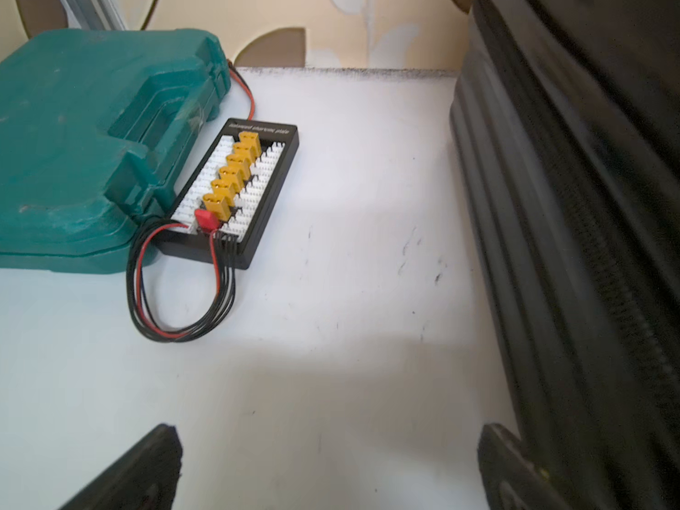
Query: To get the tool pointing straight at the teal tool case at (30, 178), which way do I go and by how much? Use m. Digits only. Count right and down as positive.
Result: [-0.180, -0.048]
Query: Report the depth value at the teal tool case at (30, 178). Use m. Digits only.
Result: 0.184
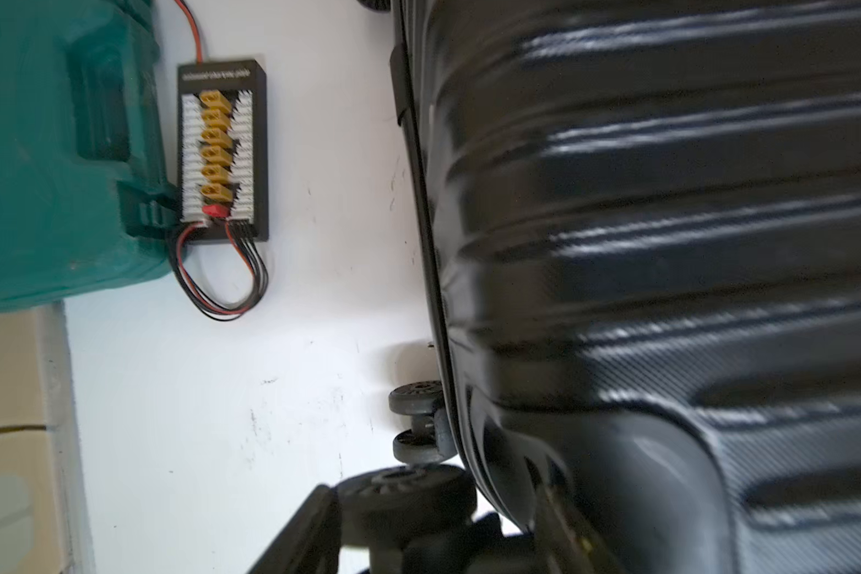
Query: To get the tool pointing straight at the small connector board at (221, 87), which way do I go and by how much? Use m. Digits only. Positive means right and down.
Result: [-0.176, -0.092]
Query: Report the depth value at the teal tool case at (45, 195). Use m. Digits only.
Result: 0.259
